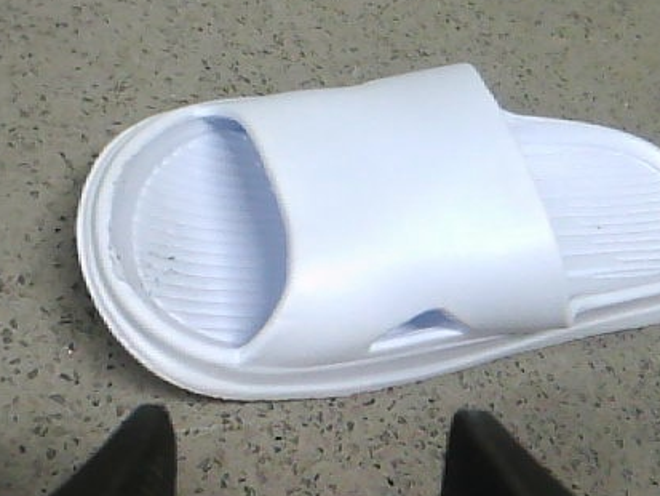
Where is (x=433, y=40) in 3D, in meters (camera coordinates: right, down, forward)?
(0.044, -0.089, 0.337)

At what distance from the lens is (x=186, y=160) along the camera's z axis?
0.226 m

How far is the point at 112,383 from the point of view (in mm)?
210

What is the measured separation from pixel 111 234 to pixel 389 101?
9.1cm

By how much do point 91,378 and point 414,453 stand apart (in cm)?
9.7

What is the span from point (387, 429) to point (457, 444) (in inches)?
5.21

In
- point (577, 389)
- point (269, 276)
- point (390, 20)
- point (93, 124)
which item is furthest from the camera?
point (390, 20)

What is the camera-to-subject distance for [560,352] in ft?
0.921

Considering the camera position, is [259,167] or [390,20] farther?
[390,20]

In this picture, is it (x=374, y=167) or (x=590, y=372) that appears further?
(x=590, y=372)

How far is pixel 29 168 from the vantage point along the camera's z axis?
0.755 feet

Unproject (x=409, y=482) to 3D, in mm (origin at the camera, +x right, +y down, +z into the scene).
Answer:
(23, 68, 232)

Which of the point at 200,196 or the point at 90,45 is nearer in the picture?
the point at 200,196

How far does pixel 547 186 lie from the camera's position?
0.270 metres

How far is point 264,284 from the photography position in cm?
21.0

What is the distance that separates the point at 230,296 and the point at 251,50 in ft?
0.391

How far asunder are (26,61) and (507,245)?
15.9 cm

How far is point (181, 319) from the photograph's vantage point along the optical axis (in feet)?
0.646

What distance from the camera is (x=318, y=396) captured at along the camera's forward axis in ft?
0.731

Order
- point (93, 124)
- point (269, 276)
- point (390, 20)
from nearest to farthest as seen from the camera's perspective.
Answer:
point (269, 276) → point (93, 124) → point (390, 20)

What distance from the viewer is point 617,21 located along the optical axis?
0.406m

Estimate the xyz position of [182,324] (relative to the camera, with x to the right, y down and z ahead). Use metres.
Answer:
(-0.037, 0.019, 0.195)

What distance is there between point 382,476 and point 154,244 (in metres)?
0.094
